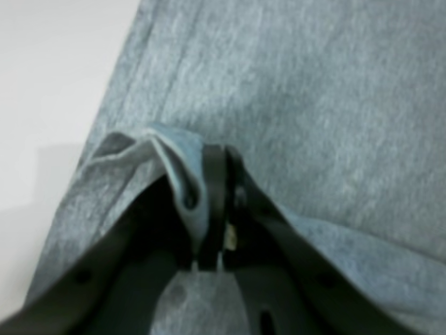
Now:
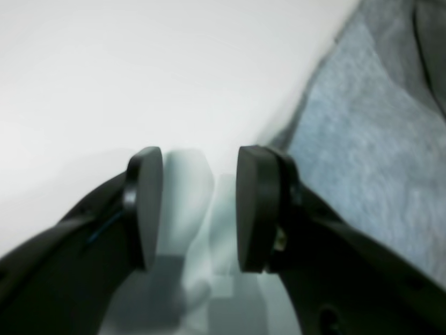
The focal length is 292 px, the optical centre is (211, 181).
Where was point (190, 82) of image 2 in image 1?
out of view
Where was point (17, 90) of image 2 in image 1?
out of view
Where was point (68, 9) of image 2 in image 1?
out of view
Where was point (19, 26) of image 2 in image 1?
out of view
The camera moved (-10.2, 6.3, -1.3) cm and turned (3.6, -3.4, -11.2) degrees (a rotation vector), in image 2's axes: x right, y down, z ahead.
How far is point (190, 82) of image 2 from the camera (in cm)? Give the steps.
Match in image 1: out of view, so can't triangulate
Estimated depth ≈ 15.3 cm
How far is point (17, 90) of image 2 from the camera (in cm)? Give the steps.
Match in image 1: out of view, so can't triangulate
Estimated depth ≈ 12.9 cm
